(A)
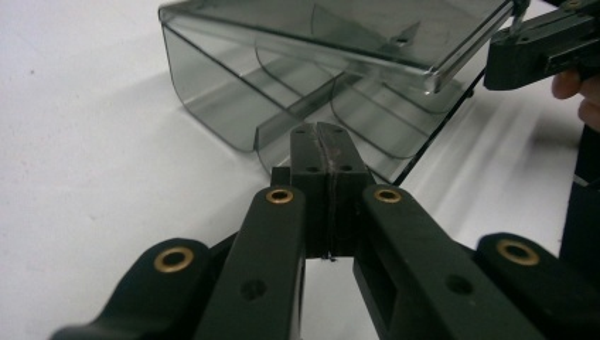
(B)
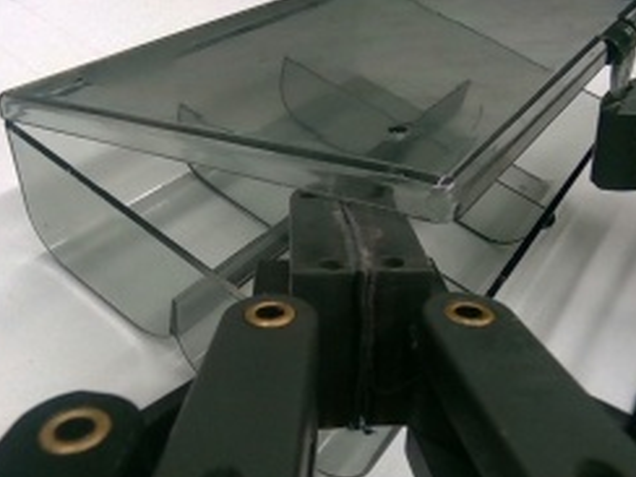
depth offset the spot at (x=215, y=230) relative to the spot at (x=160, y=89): 1.6 inches
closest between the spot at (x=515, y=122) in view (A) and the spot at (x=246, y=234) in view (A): the spot at (x=246, y=234) in view (A)
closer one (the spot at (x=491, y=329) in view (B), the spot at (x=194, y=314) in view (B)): the spot at (x=491, y=329) in view (B)
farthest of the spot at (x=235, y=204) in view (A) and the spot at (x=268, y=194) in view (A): the spot at (x=235, y=204) in view (A)
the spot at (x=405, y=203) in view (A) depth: 2.9 inches
